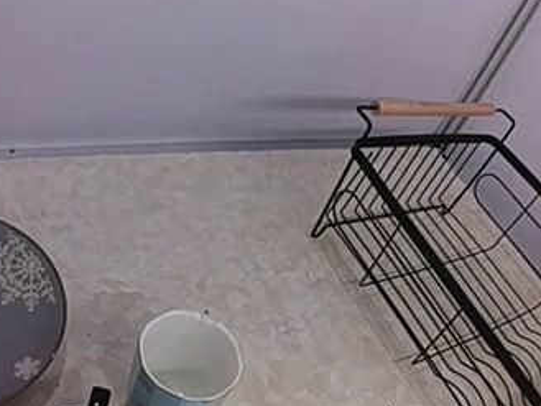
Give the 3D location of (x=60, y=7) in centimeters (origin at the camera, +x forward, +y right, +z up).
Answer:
(58.8, -23.4, 21.3)

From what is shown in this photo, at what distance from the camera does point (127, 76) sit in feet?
2.29

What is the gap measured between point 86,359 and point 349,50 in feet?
1.87

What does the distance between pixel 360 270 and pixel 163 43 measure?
1.250 ft

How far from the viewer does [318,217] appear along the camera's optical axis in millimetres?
791

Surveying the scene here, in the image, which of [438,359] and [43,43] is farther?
[438,359]

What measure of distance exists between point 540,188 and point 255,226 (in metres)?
0.41

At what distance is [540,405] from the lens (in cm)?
48.0

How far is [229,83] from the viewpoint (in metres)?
0.78

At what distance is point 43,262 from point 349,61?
54.3 cm

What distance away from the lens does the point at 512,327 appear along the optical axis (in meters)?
0.76

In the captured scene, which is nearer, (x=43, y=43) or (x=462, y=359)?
(x=43, y=43)

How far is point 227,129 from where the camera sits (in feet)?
2.77

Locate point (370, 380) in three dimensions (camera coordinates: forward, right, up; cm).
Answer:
(62.1, 11.0, -19.8)

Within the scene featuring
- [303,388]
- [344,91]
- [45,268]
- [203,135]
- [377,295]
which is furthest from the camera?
[344,91]

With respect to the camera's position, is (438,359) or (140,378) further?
(438,359)

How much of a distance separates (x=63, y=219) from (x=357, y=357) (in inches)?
14.45

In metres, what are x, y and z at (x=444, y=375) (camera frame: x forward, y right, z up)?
(0.660, 0.209, -0.210)

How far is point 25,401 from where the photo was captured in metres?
0.46

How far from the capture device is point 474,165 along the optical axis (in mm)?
1000

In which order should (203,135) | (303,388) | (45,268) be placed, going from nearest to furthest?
(45,268) → (303,388) → (203,135)

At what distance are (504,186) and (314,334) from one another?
16.65 inches

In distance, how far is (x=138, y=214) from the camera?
2.223 feet
